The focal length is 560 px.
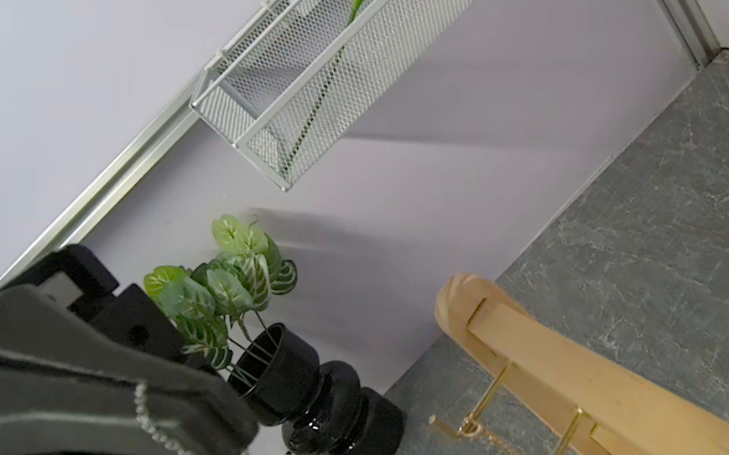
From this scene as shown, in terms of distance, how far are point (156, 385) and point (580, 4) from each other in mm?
664

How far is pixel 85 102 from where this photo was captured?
643 millimetres

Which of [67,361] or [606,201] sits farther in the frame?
[606,201]

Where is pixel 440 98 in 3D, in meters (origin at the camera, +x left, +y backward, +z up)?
(-0.096, -0.672, 0.145)

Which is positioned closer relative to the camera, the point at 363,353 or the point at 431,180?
the point at 431,180

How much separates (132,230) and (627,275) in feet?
1.758

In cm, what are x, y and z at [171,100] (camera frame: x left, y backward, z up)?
(18.1, -62.3, 11.8)

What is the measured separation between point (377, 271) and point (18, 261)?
1.225 ft

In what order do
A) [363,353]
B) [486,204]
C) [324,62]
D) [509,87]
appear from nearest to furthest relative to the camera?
[324,62], [509,87], [486,204], [363,353]

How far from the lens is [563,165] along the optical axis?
0.715 metres

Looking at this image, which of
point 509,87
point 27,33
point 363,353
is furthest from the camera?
point 363,353

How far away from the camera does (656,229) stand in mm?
534

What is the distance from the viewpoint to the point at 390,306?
0.763 m

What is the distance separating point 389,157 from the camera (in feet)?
2.269

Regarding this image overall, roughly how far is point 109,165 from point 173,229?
90 mm

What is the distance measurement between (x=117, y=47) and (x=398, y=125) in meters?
0.286

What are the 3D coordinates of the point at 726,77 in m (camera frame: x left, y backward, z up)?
(-0.419, -0.578, 0.164)

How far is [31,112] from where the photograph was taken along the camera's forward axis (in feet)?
2.112

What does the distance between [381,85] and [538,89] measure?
0.266m

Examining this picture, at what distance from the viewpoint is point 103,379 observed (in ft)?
0.434

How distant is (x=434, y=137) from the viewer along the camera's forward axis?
68.8cm

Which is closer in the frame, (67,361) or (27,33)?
(67,361)

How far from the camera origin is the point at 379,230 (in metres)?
0.724
